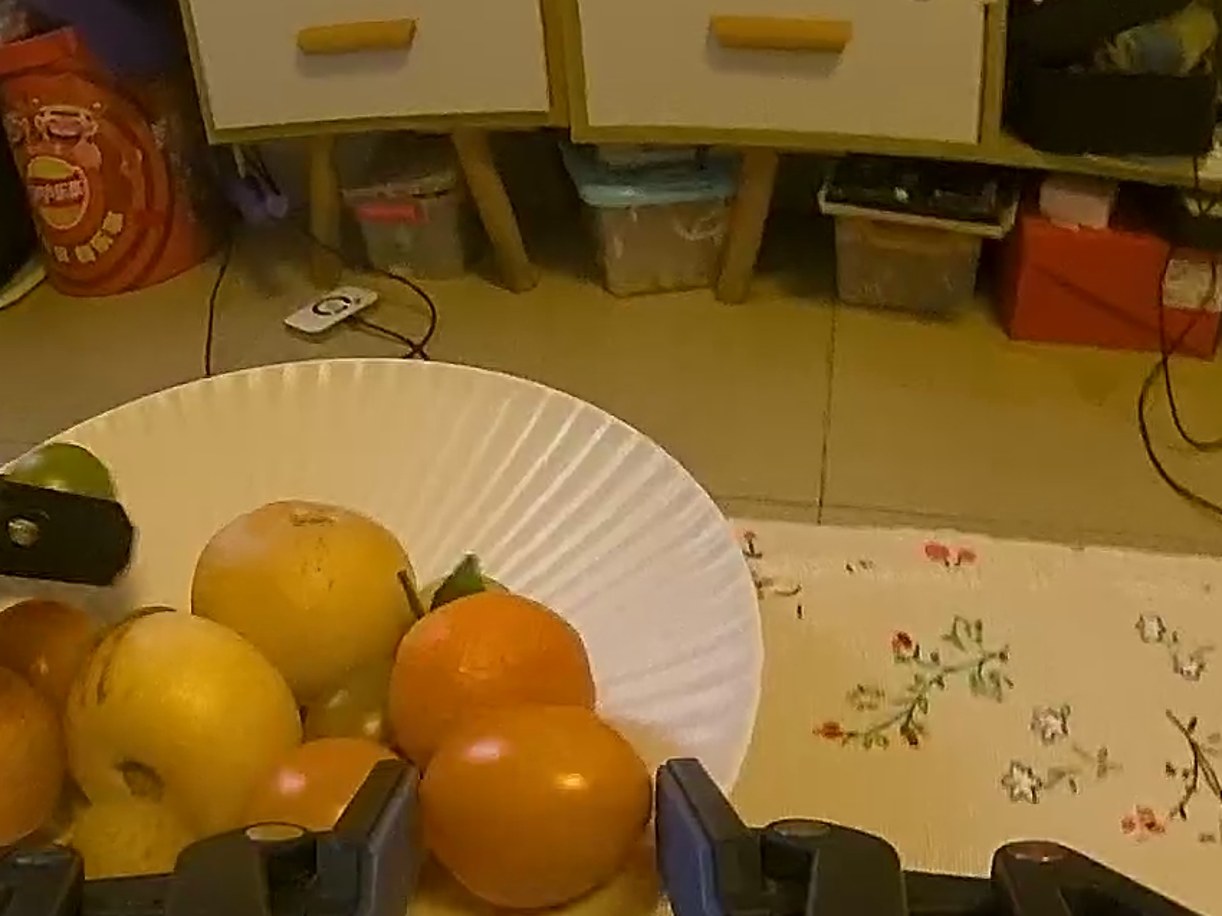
[request] Is the plate nearer the camera than the orange fruit at pixel 532,803, or is it the reverse? Return JSON.
[reply] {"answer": "orange fruit"}
[request] Find the true width of the orange fruit at pixel 532,803. Answer in mm. Return JSON.
[reply] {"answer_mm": 34}
